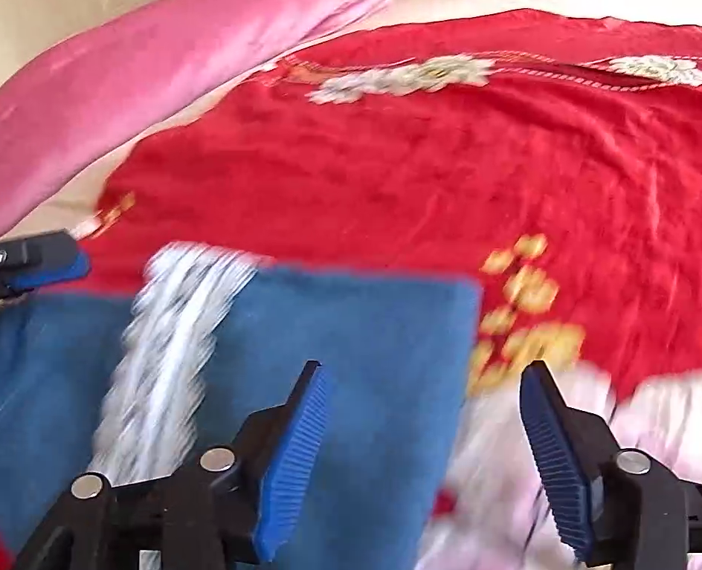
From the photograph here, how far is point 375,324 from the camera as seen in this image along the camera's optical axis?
18.3 cm

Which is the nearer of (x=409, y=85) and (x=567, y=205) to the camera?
(x=567, y=205)

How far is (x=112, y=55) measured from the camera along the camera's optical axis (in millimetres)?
696

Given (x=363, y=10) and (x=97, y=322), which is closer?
(x=97, y=322)

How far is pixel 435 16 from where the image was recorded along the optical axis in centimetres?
72.6

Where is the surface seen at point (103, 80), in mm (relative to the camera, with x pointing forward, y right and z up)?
(675, -456, 350)

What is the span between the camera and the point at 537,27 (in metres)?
0.486

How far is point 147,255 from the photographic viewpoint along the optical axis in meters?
0.349

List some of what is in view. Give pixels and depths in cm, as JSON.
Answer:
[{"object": "red cover", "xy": [645, 191], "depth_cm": 22.6}, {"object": "blue pants", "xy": [347, 354], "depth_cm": 17.8}]

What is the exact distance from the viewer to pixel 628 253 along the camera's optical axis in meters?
0.201

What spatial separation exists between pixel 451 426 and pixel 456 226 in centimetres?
13.0

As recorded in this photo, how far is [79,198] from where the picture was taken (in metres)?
0.572

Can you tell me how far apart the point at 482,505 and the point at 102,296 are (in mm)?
267

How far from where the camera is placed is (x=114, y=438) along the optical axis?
0.186 metres

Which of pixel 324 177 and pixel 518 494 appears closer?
pixel 518 494

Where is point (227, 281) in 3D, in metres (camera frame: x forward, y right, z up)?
(0.213, -0.059, 0.001)

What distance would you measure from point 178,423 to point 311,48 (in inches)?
25.44

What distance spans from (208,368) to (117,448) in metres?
0.062
